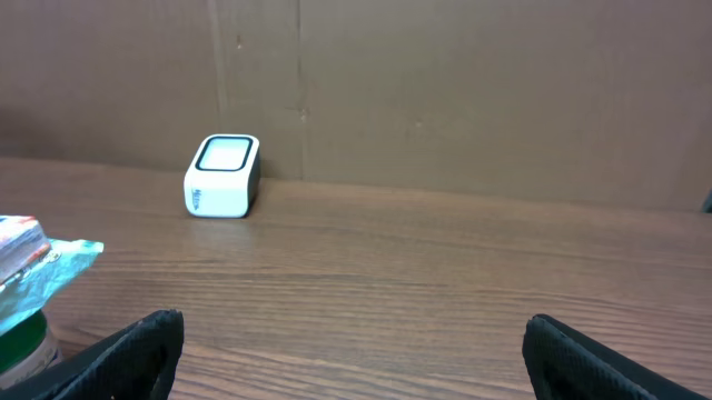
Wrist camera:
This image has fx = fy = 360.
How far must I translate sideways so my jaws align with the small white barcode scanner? It comes to 0.183 meters left.
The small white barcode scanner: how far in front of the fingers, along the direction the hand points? About 0.384 meters along the axis.
